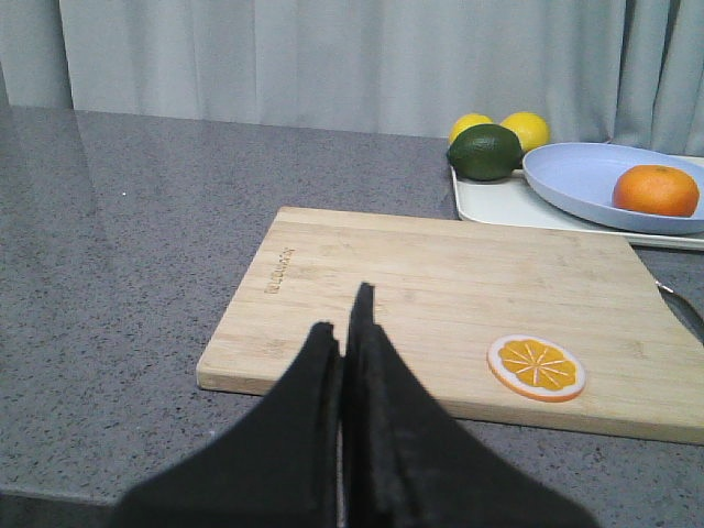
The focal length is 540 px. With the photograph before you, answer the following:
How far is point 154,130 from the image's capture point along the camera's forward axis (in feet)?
2.591

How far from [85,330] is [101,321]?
0.042 ft

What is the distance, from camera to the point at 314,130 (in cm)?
82.5

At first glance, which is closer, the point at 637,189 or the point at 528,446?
the point at 528,446

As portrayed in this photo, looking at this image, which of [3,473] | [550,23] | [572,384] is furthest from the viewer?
[550,23]

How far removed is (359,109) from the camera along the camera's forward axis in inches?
31.97

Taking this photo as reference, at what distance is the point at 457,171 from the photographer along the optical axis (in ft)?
2.158

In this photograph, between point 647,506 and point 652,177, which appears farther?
point 652,177

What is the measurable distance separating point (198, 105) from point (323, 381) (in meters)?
0.805

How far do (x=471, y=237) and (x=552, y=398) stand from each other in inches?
8.06

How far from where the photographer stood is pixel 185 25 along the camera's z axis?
77.4 centimetres

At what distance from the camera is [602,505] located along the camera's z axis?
0.276m

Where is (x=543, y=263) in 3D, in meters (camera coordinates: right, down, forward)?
(0.161, 0.020, 0.457)

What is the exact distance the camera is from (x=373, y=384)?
0.091m

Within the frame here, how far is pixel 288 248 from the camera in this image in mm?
462

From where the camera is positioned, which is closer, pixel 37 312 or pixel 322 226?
pixel 37 312

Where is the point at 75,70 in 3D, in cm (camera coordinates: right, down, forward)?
(-42.1, -25.6, 82.5)

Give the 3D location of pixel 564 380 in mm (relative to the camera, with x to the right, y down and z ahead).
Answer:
(128, 85, 327)

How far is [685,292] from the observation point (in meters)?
0.460

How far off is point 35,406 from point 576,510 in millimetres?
338

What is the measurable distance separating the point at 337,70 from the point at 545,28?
29.0 centimetres

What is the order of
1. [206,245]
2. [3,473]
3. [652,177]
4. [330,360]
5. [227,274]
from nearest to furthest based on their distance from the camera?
[330,360] → [3,473] → [227,274] → [206,245] → [652,177]

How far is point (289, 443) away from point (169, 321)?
34.6 cm
